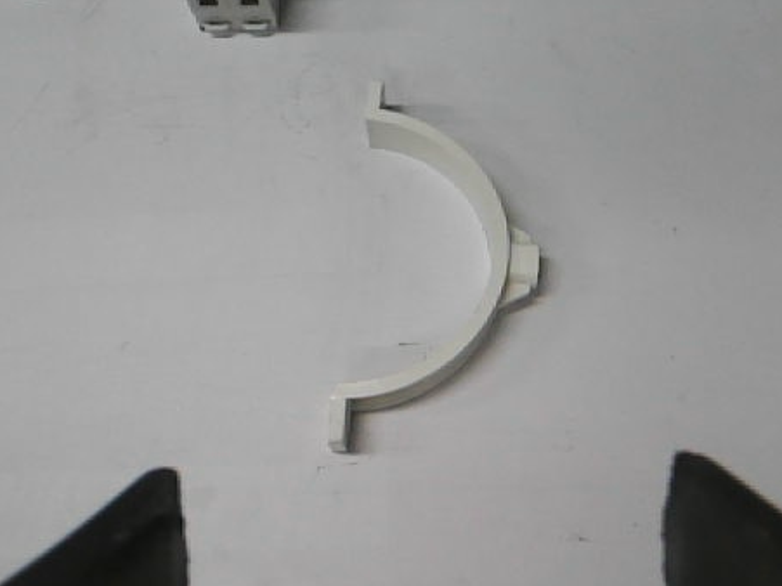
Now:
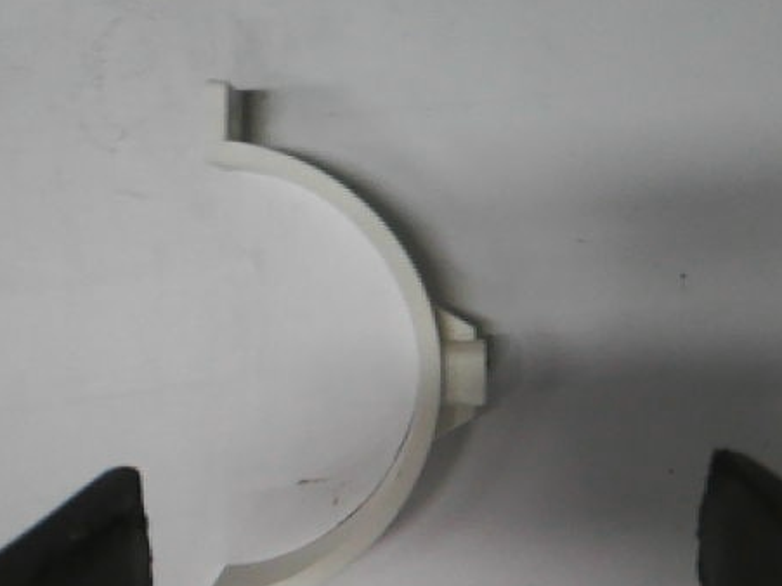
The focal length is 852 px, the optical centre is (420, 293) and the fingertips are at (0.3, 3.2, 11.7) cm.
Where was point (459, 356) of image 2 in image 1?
[523, 249]
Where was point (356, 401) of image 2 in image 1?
[443, 292]
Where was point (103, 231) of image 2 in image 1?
[285, 177]
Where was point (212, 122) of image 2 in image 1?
[371, 100]
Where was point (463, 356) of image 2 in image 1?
[525, 249]
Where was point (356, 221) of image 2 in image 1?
[454, 178]
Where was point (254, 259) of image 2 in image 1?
[381, 199]
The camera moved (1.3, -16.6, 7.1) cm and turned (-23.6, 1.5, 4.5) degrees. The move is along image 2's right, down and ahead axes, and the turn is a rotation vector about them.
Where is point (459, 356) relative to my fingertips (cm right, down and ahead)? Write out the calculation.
Match in image 1: (523, 249)
Lens distortion: small
With the camera's turn undone = (523, 249) rotated by (23.6, -1.5, -4.5) degrees = (492, -140)
Shift in y = -140 - 356 = -496 px
Pixels from centre = -140 - 293 = -433 px
Depth = (focal length * move down - pixels from centre * move ahead) / shift = (852 * (-16.6) - (-433) * 7.1) / (-496) = (-14143.2 - (-3074.3)) / (-496) = -11068.9 / (-496) = 22.3 cm
Right of the camera = (x - centre x) * depth / focal length = (459 - 420) * 22.3 / 852 = 1.0 cm
Down from the camera = (y - centre y) * depth / focal length = (356 - 293) * 22.3 / 852 = 1.6 cm
From the fingertips = (right, down, depth) - fingertips = (1.0, 1.6, 22.3) - (0.3, 3.2, 11.7) = (0.7, -1.6, 10.6) cm
Between the fingers? no
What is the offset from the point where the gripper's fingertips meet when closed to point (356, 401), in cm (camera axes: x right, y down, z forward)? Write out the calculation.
Match in image 1: (443, 292)
Lens distortion: small
With the camera's turn undone = (443, 292) rotated by (23.6, -1.5, -4.5) degrees = (406, -81)
Shift in y = -81 - 401 = -482 px
Pixels from centre = -81 - 293 = -374 px
Depth = (focal length * move down - pixels from centre * move ahead) / shift = (852 * (-16.6) - (-374) * 7.1) / (-482) = (-14143.2 - (-2655.4)) / (-482) = -11487.8 / (-482) = 23.8 cm
Right of the camera = (x - centre x) * depth / focal length = (356 - 420) * 23.8 / 852 = -1.8 cm
Down from the camera = (y - centre y) * depth / focal length = (401 - 293) * 23.8 / 852 = 3.0 cm
From the fingertips = (right, down, depth) - fingertips = (-1.8, 3.0, 23.8) - (0.3, 3.2, 11.7) = (-2.1, -0.2, 12.1) cm
Between the fingers? no
